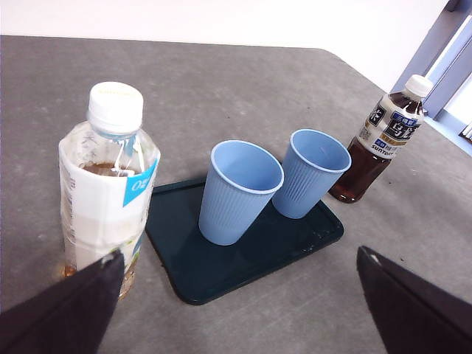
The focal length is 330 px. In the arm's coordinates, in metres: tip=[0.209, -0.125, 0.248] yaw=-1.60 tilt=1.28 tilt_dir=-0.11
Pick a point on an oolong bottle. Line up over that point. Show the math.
Oolong bottle: pixel (383, 144)
Where the gripper would land: below the image
Gap right in the image ≈ 0.224 m
Gap up in the image ≈ 0.310 m
Image right, in the arm's axes = (cos(yaw), sin(yaw)) = (cos(-1.60), sin(-1.60)) = (-0.029, -1.000)
Image up, in the arm's axes = (-sin(yaw), cos(yaw)) = (1.000, -0.029)
Move = gap right * image right + gap up * image up = 0.224 * (-0.029, -1.000) + 0.310 * (1.000, -0.029) = (0.304, -0.233) m
Target = tip + move = (0.209, -0.125) + (0.304, -0.233) = (0.513, -0.358) m
Distance to move = sqrt(0.304^2 + (-0.233)^2) = 0.383 m
Lined up already (within 0.02 m)? 0.383 >= 0.02, so no
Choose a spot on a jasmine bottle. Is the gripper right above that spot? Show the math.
Jasmine bottle: pixel (107, 185)
Where the gripper would land: below the image
Gap right in the image ≈ -0.072 m
Gap up in the image ≈ 0.080 m
Image right, in the arm's axes = (cos(yaw), sin(yaw)) = (cos(-1.60), sin(-1.60)) = (-0.029, -1.000)
Image up, in the arm's axes = (-sin(yaw), cos(yaw)) = (1.000, -0.029)
Move = gap right * image right + gap up * image up = -0.072 * (-0.029, -1.000) + 0.080 * (1.000, -0.029) = (0.082, 0.070) m
Target = tip + move = (0.209, -0.125) + (0.082, 0.070) = (0.291, -0.055) m
Distance to move = sqrt(0.082^2 + 0.070^2) = 0.108 m
Lined up (within 0.02 m)? 0.108 >= 0.02, so no
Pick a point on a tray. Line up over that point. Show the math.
Tray: pixel (295, 236)
Where the gripper would land: below the image
Gap right in the image ≈ 0.132 m
Gap up in the image ≈ 0.229 m
Image right, in the arm's axes = (cos(yaw), sin(yaw)) = (cos(-1.60), sin(-1.60)) = (-0.029, -1.000)
Image up, in the arm's axes = (-sin(yaw), cos(yaw)) = (1.000, -0.029)
Move = gap right * image right + gap up * image up = 0.132 * (-0.029, -1.000) + 0.229 * (1.000, -0.029) = (0.225, -0.139) m
Target = tip + move = (0.209, -0.125) + (0.225, -0.139) = (0.434, -0.264) m
Distance to move = sqrt(0.225^2 + (-0.139)^2) = 0.264 m
Lined up already (within 0.02 m)? 0.264 >= 0.02, so no
